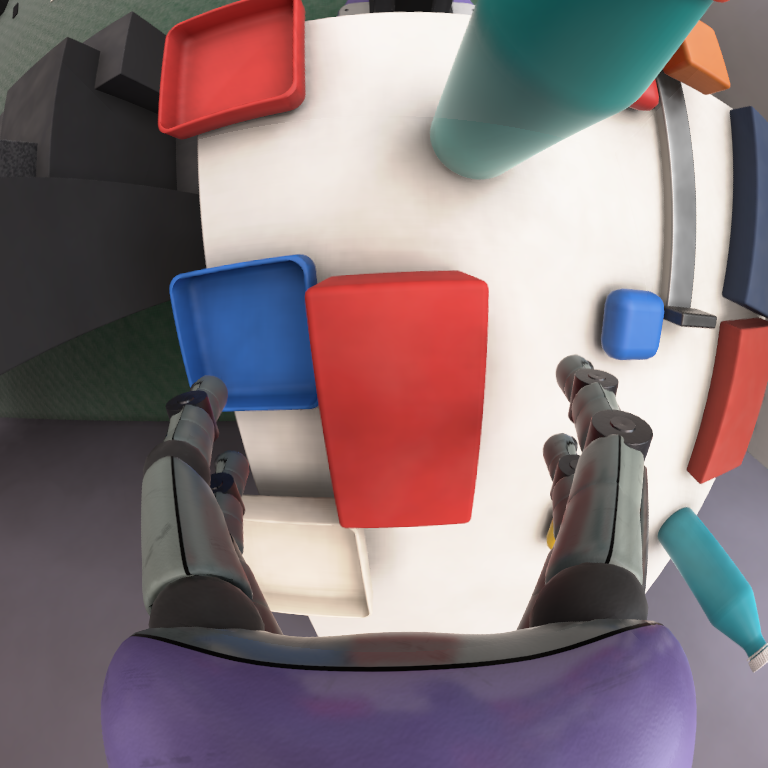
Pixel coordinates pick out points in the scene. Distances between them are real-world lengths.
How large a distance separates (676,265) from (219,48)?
343 millimetres

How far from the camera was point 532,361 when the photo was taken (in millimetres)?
211

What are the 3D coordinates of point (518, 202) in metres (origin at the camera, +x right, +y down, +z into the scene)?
(0.079, -0.107, 0.171)

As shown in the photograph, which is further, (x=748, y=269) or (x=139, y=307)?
(x=139, y=307)

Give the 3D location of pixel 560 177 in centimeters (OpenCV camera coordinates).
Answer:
(10.8, -12.6, 16.3)

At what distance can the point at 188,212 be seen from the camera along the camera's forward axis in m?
0.438

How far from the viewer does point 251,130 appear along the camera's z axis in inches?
6.11

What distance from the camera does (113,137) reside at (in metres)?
0.275

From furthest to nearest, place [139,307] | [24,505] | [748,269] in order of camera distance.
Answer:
1. [24,505]
2. [139,307]
3. [748,269]

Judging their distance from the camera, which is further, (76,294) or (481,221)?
(76,294)

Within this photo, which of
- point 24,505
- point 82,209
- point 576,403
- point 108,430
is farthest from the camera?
point 108,430

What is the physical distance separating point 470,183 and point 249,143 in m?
0.134

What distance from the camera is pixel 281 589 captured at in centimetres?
27.4

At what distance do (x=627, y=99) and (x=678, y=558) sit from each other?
416 millimetres

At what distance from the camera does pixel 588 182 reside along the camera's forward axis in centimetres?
16.2

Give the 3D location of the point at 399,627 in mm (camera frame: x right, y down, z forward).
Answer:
(19, 300, 347)

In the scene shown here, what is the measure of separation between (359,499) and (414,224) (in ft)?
0.518

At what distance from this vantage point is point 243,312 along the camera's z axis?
0.650 feet

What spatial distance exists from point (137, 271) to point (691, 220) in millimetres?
564

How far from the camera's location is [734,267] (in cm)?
16.0

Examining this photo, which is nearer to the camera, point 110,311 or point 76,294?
point 76,294

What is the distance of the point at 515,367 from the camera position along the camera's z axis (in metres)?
0.212

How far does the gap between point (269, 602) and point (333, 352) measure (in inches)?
10.23
